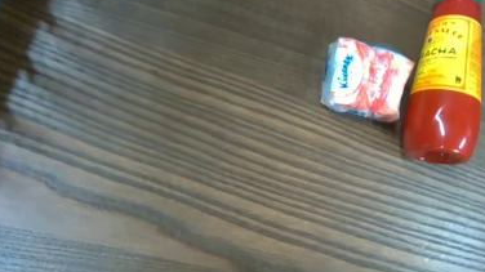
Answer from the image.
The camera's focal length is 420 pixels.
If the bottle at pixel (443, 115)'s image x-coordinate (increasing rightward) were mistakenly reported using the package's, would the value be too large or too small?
too small
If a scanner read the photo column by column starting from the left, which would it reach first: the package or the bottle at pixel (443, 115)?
the package
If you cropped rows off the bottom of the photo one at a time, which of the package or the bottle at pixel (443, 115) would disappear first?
the bottle
